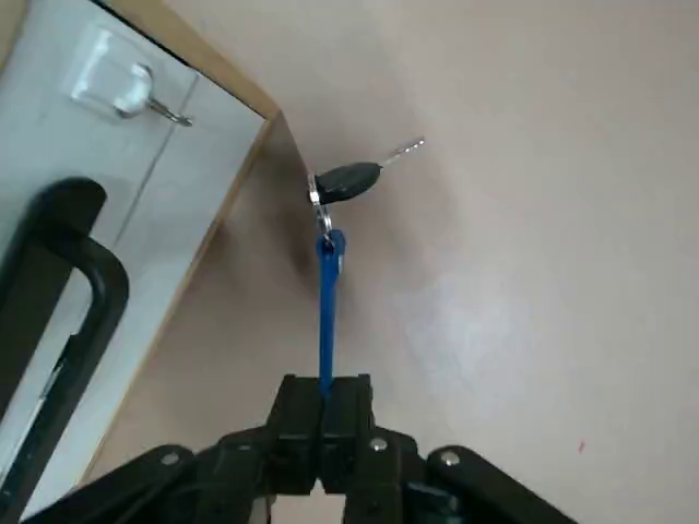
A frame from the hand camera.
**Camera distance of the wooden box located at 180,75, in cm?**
17.3

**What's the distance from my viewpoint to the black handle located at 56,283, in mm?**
164

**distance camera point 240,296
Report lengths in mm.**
315

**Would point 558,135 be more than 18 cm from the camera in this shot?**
Yes

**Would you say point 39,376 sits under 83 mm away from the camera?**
No

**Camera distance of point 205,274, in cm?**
31.6

